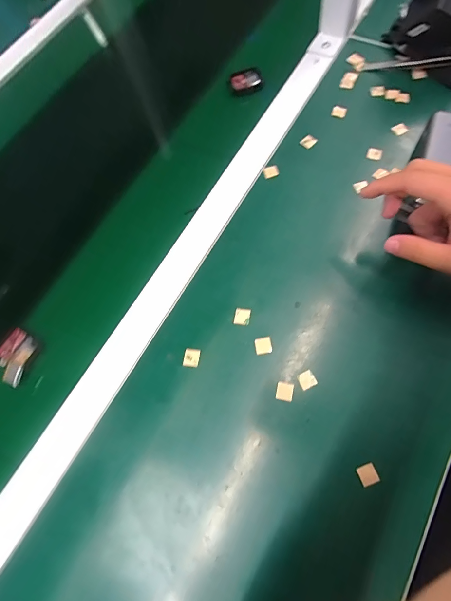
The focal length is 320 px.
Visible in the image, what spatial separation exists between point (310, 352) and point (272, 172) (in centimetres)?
22.6

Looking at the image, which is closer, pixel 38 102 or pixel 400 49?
pixel 400 49

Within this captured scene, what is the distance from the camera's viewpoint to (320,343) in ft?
1.02

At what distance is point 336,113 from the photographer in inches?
16.61

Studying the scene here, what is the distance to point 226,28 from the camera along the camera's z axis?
1.25 metres

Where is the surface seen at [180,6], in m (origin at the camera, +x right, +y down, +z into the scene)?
(-0.145, -1.016, 1.185)

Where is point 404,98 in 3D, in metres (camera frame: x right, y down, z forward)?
(0.238, -0.264, 0.416)

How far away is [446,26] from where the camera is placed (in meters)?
0.37

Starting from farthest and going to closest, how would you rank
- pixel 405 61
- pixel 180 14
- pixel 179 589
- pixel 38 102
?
1. pixel 180 14
2. pixel 38 102
3. pixel 405 61
4. pixel 179 589

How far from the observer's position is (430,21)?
378 millimetres

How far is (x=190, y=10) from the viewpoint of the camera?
3.932 feet

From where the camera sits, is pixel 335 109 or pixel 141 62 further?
pixel 141 62

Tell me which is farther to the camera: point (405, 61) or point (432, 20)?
point (405, 61)

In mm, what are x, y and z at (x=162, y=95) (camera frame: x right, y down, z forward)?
(-150, -504, 839)

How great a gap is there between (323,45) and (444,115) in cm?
23.9

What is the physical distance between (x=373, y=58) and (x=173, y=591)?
2.184 ft

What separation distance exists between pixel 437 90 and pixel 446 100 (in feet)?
0.07

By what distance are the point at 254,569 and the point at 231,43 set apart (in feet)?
5.33

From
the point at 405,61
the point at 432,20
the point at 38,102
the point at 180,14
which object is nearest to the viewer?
the point at 432,20

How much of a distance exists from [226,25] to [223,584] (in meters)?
1.60

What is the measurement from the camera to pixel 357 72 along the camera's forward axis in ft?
1.47

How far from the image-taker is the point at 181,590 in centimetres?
25.9

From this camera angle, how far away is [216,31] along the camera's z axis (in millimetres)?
1274
